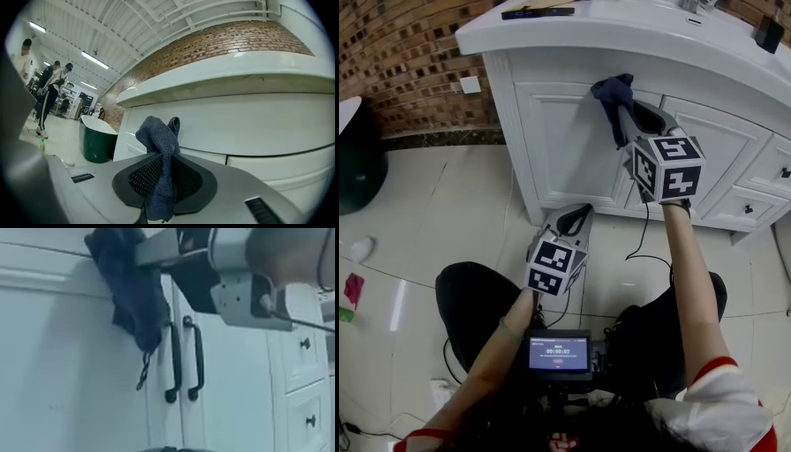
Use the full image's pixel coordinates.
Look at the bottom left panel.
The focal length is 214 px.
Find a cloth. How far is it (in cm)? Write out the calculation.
Position in the image: (124, 284)
Edges: (109, 290), (159, 273)
Size in the image = sqrt((159 - 109)^2 + (290 - 273)^2) = 53 px
Physical size ≈ 5.8 cm
Depth = focal length * physical size / size in the image = 214 * 5.8 / 53 = 23.4 cm
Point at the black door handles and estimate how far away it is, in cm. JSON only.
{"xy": [177, 364], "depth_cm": 28.9}
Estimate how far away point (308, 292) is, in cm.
65.7
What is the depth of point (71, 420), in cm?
22.1
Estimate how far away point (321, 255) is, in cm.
13.9
